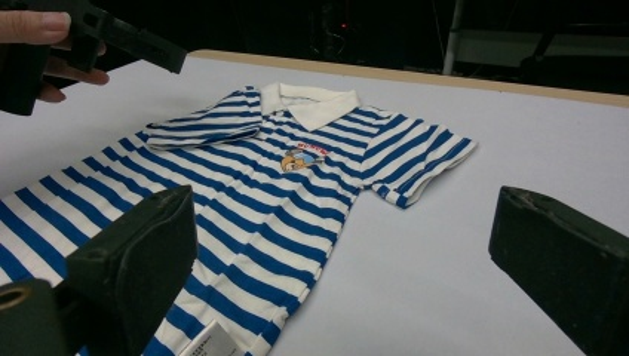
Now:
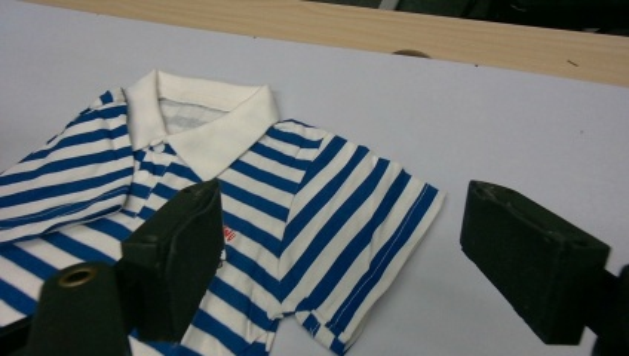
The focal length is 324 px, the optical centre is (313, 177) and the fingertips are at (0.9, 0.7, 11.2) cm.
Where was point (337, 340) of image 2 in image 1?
[402, 196]
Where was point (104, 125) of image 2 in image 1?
[246, 99]
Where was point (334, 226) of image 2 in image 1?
[399, 152]
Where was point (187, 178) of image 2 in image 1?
[298, 129]
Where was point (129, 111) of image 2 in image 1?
[261, 97]
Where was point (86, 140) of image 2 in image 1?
[234, 105]
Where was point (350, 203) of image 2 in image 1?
[411, 143]
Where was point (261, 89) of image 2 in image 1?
[350, 91]
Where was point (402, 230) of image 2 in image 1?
[447, 156]
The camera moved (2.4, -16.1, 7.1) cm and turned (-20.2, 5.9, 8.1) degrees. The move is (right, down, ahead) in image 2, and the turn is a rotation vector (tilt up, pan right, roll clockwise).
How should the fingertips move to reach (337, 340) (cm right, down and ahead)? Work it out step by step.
Match in image 1: (402, 196)
Lens distortion: small
With the camera's turn undone = (402, 196) rotated by (20.2, -5.9, -8.1) degrees = (364, 69)
Disparity in y = 69 - 340 = -271 px
Pixels from centre = 69 - 177 = -108 px
Depth = (focal length · move down - pixels from centre · move ahead) / disparity = (324 · (-16.1) - (-108) · 7.1) / (-271) = (-5216.4 - (-766.8)) / (-271) = -4449.6 / (-271) = 16.4 cm
Right of the camera = (x - centre x) · depth / focal length = (337 - 313) · 16.4 / 324 = 1.2 cm
Down from the camera = (y - centre y) · depth / focal length = (340 - 177) · 16.4 / 324 = 8.3 cm
From the fingertips = (right, down, depth) - fingertips = (1.2, 8.3, 16.4) - (0.9, 0.7, 11.2) = (0.3, 7.6, 5.2) cm
Would closing now pinch that exact spot? no
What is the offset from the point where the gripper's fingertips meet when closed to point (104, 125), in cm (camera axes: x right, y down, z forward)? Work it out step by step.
Match in image 1: (246, 99)
Lens distortion: small
With the camera's turn undone = (246, 99) rotated by (20.2, -5.9, -8.1) degrees = (174, -28)
Disparity in y = -28 - 125 = -153 px
Pixels from centre = -28 - 177 = -205 px
Depth = (focal length · move down - pixels from centre · move ahead) / disparity = (324 · (-16.1) - (-205) · 7.1) / (-153) = (-5216.4 - (-1455.5)) / (-153) = -3760.9 / (-153) = 24.6 cm
Right of the camera ≈ -16.1 cm
Down from the camera ≈ -4.0 cm
From the fingertips = (right, down, depth) - fingertips = (-16.1, -4.0, 24.6) - (0.9, 0.7, 11.2) = (-17.0, -4.7, 13.4) cm
Would closing now pinch that exact spot? no
